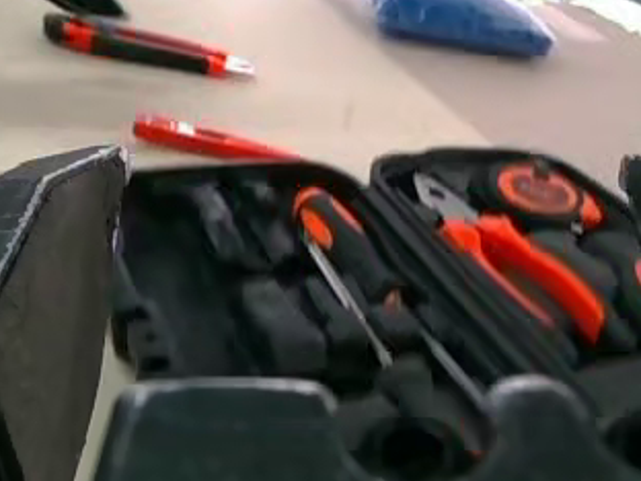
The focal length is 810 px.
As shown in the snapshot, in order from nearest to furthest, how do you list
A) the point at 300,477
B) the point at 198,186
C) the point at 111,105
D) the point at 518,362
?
the point at 300,477
the point at 518,362
the point at 198,186
the point at 111,105

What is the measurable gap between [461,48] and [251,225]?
0.436 m

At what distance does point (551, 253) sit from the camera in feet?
1.329

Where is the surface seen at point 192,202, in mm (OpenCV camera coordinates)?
(-62, -19, 394)

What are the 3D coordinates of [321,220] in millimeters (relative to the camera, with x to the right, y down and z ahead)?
(1, -10, 395)

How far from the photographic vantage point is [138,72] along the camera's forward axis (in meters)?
0.555

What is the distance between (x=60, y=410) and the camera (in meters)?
0.076

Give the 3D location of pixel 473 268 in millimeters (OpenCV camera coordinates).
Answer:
(69, 12, 371)

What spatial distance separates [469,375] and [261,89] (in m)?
0.319

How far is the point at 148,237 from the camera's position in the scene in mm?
379

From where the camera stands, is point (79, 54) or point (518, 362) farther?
point (79, 54)

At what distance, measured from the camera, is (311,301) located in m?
0.345

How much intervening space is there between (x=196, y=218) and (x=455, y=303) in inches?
5.01

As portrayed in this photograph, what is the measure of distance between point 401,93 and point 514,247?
0.850 feet

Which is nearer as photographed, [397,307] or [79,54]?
[397,307]

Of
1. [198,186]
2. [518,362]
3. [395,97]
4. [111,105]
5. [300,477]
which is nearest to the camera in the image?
[300,477]

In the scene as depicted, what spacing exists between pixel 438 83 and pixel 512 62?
0.125 m

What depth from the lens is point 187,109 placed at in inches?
20.56

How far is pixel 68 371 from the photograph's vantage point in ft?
0.258

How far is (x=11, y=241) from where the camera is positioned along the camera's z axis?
0.068 meters

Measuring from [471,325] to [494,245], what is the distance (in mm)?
72

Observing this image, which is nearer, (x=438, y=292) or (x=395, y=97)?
(x=438, y=292)

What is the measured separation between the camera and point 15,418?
2.62 inches
